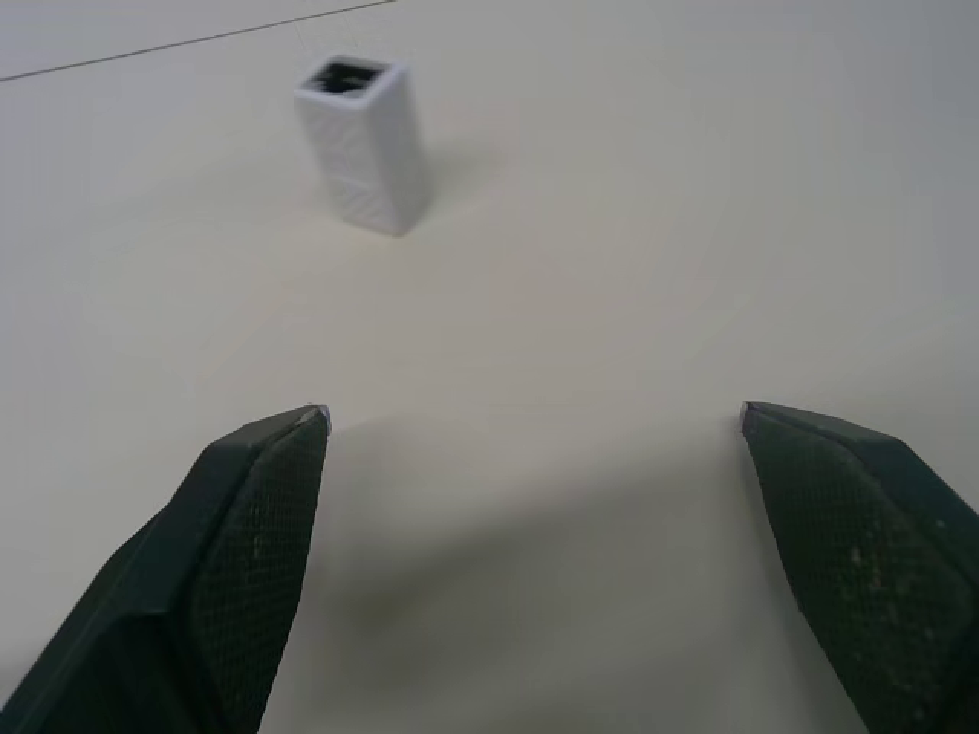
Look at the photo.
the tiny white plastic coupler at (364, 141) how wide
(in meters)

roughly 0.02 m

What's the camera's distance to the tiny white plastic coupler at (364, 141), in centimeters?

roughly 11 cm

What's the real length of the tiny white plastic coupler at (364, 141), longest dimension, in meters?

roughly 0.04 m

